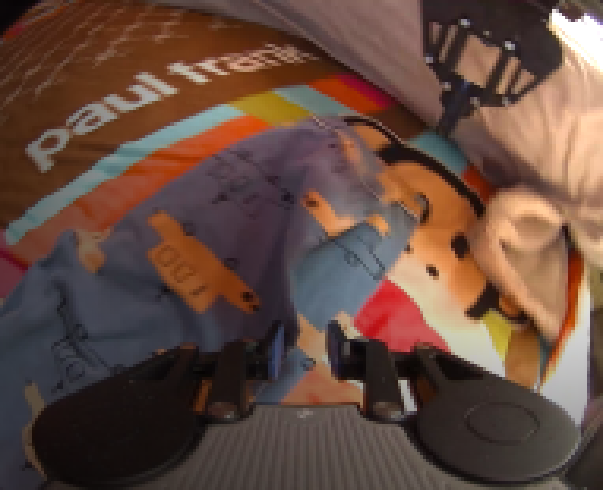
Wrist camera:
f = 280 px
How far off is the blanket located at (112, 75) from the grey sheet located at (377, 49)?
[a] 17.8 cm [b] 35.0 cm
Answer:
b
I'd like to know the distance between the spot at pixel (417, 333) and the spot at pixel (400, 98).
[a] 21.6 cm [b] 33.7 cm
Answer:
b
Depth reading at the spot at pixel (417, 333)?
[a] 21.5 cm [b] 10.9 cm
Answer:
a
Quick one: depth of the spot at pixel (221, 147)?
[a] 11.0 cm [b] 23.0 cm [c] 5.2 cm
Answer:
b
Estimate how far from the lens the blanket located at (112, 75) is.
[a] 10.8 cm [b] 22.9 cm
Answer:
b
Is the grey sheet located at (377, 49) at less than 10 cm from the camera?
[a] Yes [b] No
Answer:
b
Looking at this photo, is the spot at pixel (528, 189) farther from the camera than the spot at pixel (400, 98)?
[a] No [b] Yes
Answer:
a
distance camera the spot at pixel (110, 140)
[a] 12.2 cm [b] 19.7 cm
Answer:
b
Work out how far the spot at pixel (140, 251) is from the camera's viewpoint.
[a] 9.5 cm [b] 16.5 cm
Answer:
b
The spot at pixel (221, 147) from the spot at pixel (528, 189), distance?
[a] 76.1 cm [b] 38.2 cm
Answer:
b
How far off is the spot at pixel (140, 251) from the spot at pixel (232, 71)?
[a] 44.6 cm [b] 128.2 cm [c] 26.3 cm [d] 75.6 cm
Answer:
c
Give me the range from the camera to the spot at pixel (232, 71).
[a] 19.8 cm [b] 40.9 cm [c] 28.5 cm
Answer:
c
